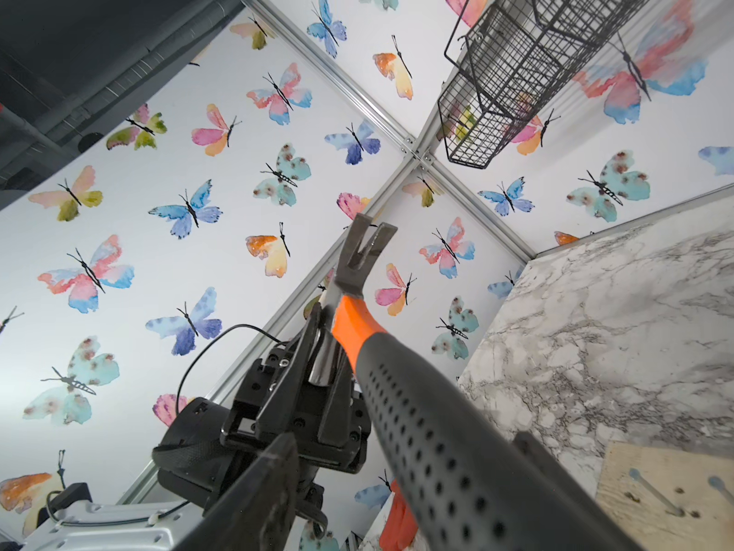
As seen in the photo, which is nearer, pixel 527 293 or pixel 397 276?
pixel 527 293

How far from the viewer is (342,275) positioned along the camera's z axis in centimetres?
18.3

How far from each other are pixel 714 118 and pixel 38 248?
1.138 meters

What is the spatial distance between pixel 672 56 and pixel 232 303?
0.824 metres

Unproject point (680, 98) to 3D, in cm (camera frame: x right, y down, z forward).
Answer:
(41.7, -21.9, 36.9)

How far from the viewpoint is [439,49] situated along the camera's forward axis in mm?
550

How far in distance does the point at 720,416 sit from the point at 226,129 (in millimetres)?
925

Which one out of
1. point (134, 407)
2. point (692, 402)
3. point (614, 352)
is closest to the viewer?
point (692, 402)

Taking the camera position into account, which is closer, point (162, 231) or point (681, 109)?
point (681, 109)

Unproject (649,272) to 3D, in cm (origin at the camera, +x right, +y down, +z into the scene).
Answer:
(39.8, -0.3, 39.6)

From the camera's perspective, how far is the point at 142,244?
70.0 cm

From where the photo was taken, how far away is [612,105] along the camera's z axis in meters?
0.429

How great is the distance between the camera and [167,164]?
732mm

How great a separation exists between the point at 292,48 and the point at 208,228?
46.9cm

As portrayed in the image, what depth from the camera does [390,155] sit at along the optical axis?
2.597ft

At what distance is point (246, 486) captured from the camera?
77 mm

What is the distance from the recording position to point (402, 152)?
79.4 centimetres
